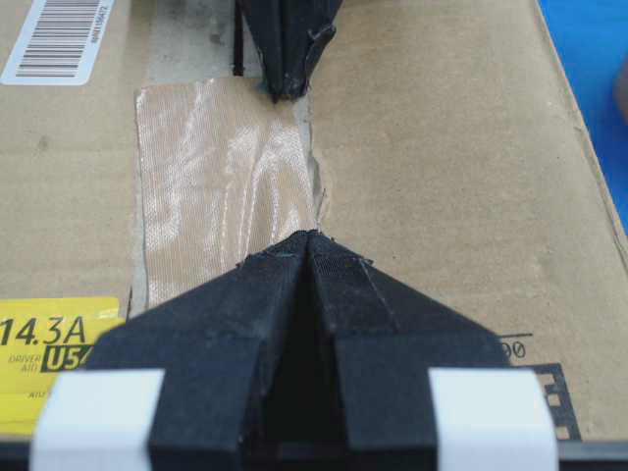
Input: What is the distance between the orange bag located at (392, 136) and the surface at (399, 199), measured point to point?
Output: can't see any orange bag
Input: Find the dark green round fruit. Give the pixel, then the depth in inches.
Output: not in view
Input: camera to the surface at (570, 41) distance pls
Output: about 6.8 inches
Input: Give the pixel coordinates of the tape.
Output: (222, 181)
